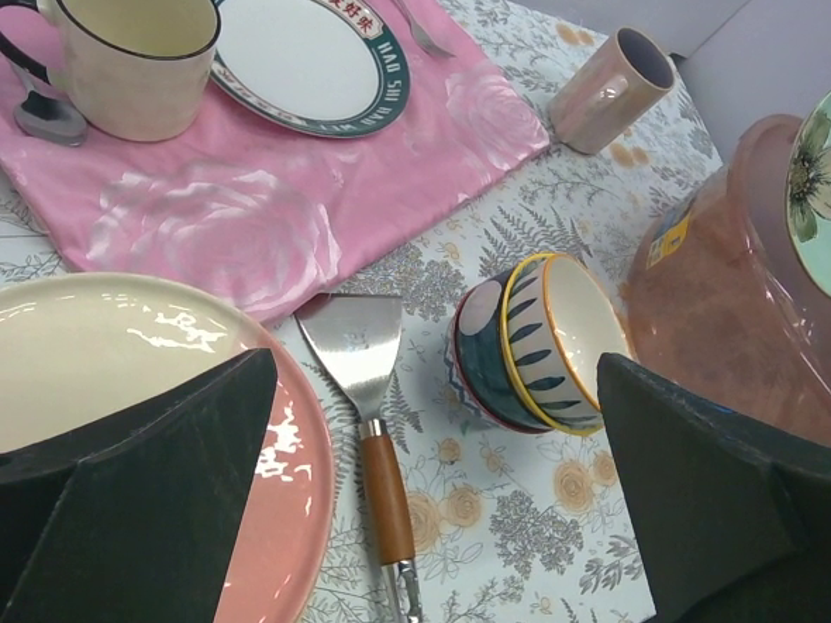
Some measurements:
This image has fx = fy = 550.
Prompt: can u tell if the white blue-rimmed plate at (307, 57) is left or right of gripper
Reply in plain English.
Response: From the hand's current position, the white blue-rimmed plate at (307, 57) is to the left.

Prompt: What is the forward (approach-axis) distance from the jaw tips to the white blue-rimmed plate at (307, 57)? Reply in plain English.
Response: The axial distance from the jaws to the white blue-rimmed plate at (307, 57) is 15.4 inches.

Prompt: Which way is the wooden handle from the gripper, left or right? Reply in plain English.
Response: Relative to the end effector, the wooden handle falls on the left.

